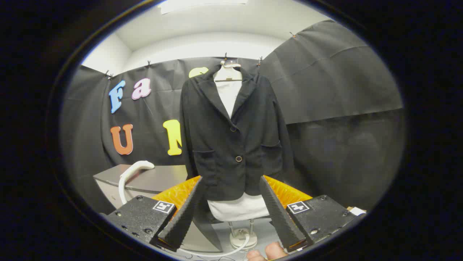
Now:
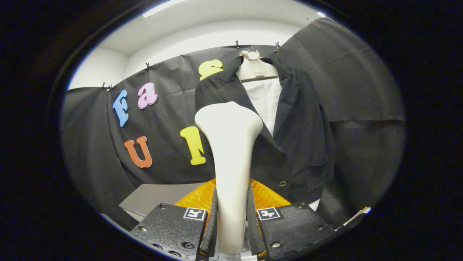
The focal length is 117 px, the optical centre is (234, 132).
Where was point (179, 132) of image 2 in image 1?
[162, 124]
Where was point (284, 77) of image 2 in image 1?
[245, 79]
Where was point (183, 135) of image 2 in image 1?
[165, 126]
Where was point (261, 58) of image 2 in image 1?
[234, 67]
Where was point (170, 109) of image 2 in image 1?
[158, 103]
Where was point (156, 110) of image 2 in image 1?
[146, 102]
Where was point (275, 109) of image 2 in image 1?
[234, 100]
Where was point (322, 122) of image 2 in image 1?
[275, 114]
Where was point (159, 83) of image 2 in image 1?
[154, 80]
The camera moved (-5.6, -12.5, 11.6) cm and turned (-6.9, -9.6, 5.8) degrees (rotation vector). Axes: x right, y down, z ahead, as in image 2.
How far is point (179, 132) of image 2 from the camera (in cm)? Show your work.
In image 1: (162, 124)
Lens distortion: too large to triangulate
Estimated depth ≈ 78.1 cm
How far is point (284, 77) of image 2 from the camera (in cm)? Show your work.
In image 1: (245, 79)
Lens distortion: too large to triangulate
Estimated depth ≈ 28.2 cm
